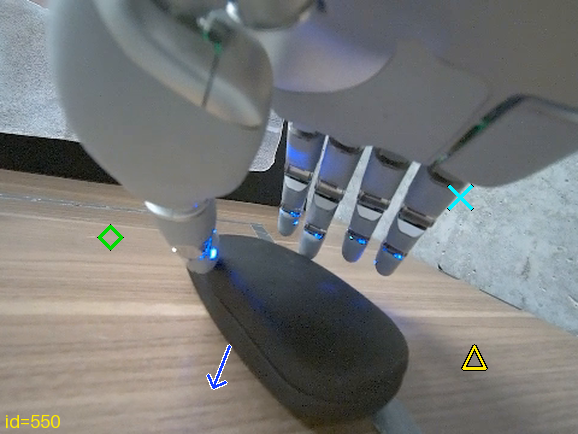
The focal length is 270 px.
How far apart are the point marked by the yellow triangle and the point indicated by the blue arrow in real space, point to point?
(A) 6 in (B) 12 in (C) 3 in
A
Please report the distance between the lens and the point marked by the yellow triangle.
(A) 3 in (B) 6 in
B
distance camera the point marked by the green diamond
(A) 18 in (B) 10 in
B
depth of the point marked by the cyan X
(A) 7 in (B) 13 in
B
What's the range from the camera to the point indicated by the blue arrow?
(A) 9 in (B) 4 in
B
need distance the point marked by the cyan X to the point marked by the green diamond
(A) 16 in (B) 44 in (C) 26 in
A
